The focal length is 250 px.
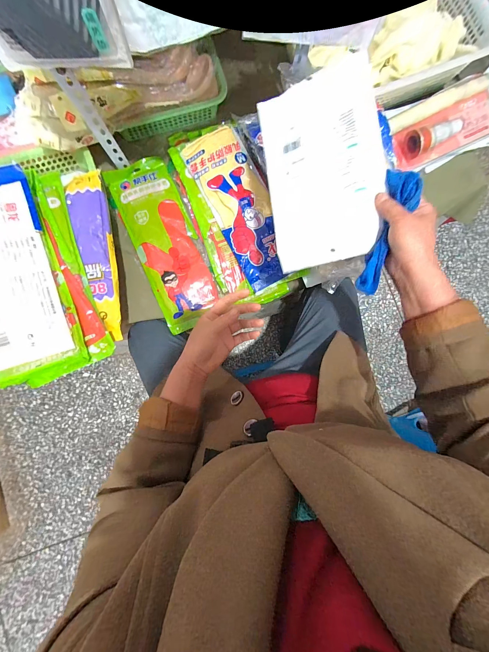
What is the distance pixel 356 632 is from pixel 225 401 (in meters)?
0.299

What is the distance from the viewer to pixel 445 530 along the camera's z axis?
0.166 m

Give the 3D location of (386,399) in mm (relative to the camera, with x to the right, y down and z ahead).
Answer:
(603, 312, 1072)

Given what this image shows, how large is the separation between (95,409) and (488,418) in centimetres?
118.7

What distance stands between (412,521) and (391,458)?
47 millimetres

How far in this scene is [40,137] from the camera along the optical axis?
0.545 meters

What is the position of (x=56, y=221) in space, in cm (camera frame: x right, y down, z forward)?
(-38.6, -21.4, 51.9)

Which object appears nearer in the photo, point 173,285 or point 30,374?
point 30,374

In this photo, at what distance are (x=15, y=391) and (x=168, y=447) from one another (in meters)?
1.068

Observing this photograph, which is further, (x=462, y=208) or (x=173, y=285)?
(x=462, y=208)

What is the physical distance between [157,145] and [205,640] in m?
0.896

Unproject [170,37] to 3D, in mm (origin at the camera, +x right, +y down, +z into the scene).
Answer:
(-102, -395, 347)

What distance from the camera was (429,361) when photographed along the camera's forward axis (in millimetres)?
328

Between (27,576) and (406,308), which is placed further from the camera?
(27,576)

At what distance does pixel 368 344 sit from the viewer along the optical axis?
1.102 m

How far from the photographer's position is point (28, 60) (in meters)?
0.363

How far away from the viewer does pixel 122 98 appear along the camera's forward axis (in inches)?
21.63

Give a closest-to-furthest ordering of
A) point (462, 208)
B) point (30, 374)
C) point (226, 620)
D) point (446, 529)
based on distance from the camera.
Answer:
point (226, 620), point (446, 529), point (30, 374), point (462, 208)

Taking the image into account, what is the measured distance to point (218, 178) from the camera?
590mm

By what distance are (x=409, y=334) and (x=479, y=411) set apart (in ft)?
0.372

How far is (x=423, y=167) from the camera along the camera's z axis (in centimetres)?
63.5

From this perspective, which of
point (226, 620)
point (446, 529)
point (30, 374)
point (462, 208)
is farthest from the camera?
point (462, 208)

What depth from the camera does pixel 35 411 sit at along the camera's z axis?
1034 mm
